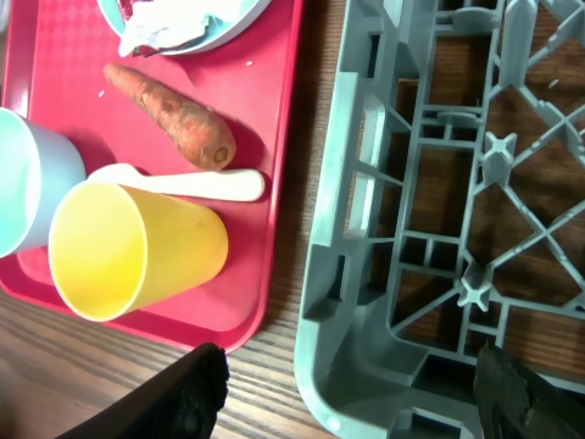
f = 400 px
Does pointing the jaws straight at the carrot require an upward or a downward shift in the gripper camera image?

up

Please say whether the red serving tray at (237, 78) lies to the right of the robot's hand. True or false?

false

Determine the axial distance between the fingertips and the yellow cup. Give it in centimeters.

11.7

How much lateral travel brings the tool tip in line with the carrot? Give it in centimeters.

left 9.8

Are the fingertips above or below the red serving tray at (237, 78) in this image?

below

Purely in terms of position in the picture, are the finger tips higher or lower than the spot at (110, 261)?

lower

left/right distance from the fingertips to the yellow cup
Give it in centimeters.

left 10.3

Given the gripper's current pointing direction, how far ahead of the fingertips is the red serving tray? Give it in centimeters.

22.6

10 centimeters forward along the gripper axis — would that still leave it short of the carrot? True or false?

true

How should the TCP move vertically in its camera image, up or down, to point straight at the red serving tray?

up

